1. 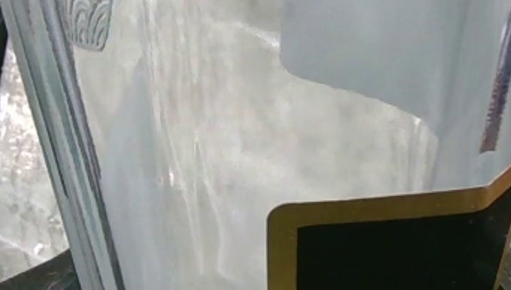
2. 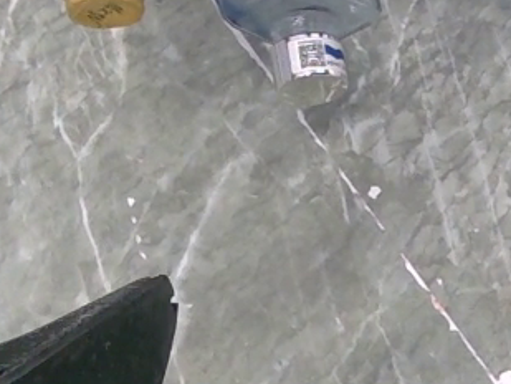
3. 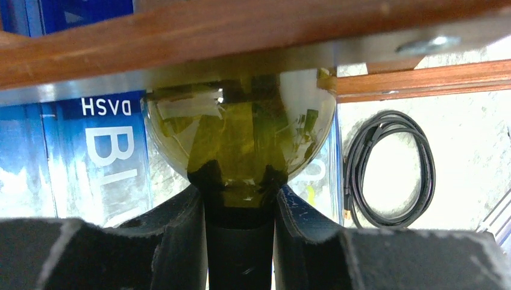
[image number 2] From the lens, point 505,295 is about 372 millimetres away.
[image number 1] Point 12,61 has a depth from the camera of 289 millimetres.
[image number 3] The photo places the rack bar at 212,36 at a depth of 36 millimetres.
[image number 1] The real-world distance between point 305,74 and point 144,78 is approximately 17 millimetres.
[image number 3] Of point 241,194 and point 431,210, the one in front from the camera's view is point 241,194.
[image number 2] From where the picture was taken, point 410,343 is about 366 millimetres away.
